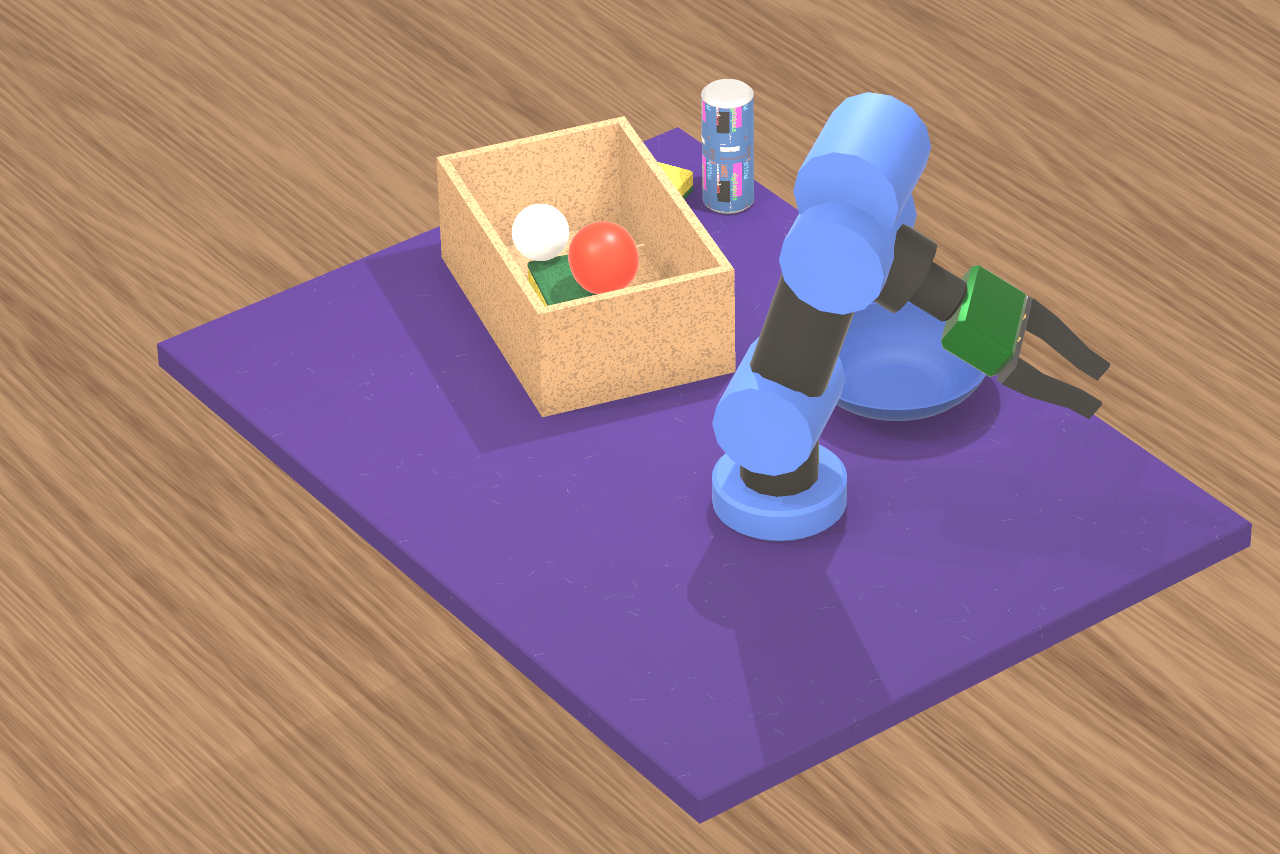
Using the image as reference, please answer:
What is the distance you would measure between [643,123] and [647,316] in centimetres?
210.4

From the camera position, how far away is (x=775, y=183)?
6483 mm

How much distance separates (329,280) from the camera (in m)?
4.755

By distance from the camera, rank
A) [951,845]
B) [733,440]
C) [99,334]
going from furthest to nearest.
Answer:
[99,334] > [951,845] > [733,440]

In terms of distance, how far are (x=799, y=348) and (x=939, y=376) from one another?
34.4cm

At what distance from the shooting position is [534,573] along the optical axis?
4.356 meters

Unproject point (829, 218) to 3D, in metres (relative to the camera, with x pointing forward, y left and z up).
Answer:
(4.135, -0.165, 0.182)

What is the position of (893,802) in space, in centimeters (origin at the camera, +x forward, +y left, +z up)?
(541.8, -29.0, -43.0)

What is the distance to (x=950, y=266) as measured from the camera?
630.9 cm

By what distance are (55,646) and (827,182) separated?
182.6 centimetres

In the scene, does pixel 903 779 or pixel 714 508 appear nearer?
pixel 714 508

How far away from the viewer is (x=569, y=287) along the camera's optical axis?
183.51 inches

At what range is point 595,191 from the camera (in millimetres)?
4797

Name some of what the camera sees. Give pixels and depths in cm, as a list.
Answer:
- ball (540, 232): 466.7 cm

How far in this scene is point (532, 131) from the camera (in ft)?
21.666

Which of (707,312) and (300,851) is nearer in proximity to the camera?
(707,312)

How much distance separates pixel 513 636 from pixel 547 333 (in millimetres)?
357

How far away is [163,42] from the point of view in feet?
22.369
